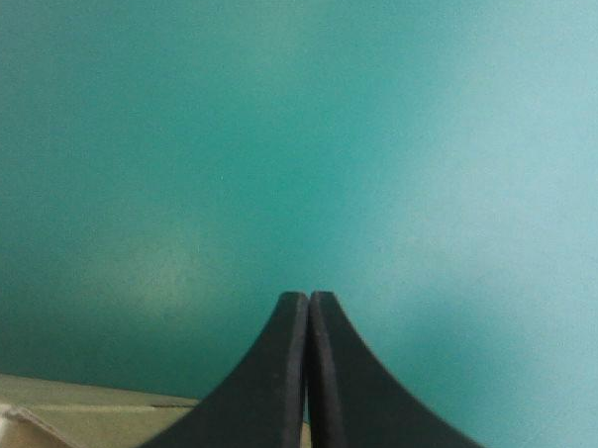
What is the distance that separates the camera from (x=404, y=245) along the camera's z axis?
0.277 m

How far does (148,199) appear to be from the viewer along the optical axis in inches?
13.17

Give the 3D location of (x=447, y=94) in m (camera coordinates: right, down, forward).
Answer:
(0.086, -0.075, 0.281)

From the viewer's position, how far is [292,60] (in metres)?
0.317

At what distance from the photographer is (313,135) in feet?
0.999

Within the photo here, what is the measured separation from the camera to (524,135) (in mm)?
264

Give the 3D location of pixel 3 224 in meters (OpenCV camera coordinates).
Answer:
(-0.219, 0.000, 0.368)

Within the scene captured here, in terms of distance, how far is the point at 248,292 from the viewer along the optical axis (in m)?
0.302

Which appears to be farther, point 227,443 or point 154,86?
point 154,86

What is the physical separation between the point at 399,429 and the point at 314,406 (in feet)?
0.113

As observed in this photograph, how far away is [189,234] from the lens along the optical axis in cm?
32.1

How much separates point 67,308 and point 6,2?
0.882ft

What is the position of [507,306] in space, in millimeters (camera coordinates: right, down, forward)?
(107, 42, 255)

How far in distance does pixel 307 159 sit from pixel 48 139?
0.674 feet

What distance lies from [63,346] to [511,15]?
0.350 m

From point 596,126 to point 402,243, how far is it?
0.384 feet

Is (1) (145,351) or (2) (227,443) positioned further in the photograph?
(1) (145,351)

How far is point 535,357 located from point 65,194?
0.317 m

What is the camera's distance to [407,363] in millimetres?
268

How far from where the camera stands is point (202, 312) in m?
0.310

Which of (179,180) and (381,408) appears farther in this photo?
(179,180)
